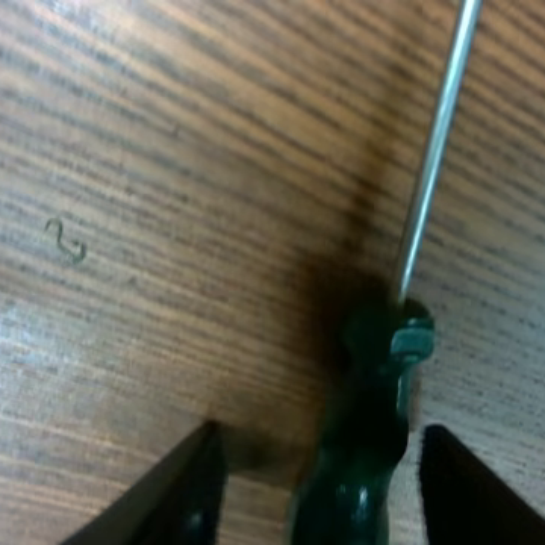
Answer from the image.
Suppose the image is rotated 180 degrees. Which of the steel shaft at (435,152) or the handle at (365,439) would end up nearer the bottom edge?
The steel shaft

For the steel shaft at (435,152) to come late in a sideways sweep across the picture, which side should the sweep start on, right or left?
Left

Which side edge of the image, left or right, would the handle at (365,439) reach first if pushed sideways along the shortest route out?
Right

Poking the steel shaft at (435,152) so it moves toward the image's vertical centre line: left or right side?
Right

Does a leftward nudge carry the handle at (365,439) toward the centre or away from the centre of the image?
Toward the centre

